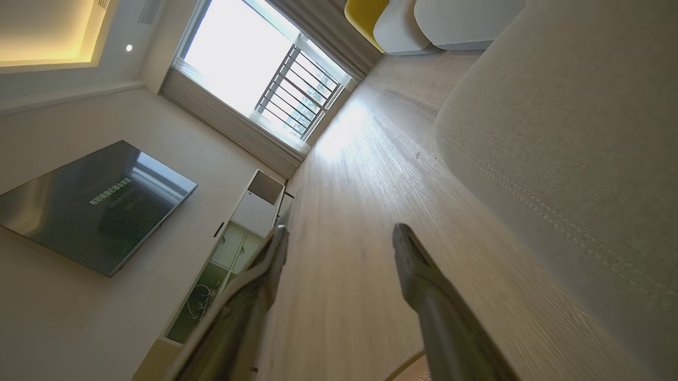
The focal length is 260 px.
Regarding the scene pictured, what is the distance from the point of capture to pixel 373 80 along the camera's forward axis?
8.926 feet

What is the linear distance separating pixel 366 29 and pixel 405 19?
1123mm

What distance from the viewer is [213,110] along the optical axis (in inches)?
130.67

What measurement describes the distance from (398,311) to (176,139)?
2.92m

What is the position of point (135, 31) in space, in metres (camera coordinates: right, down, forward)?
(-2.088, -1.653, 2.626)

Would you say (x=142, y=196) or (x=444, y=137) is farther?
(x=142, y=196)

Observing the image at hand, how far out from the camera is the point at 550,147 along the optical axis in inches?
8.92

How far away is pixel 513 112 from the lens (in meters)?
0.28

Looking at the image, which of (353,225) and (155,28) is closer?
(353,225)

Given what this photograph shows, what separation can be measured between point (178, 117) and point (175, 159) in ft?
2.93

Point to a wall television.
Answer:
(96,203)

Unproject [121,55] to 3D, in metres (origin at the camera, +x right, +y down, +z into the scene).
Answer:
(-2.250, -1.410, 2.647)

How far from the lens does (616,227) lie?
16.3 cm

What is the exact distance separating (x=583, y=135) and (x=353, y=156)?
5.695 feet

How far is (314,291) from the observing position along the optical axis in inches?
50.54

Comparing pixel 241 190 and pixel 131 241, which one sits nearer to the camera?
pixel 131 241

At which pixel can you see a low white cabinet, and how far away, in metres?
[248,217], 2.041 metres

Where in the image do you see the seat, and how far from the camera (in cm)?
(572, 106), 22.0 cm

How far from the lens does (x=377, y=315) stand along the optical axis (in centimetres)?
82.6

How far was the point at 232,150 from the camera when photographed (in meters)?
3.35
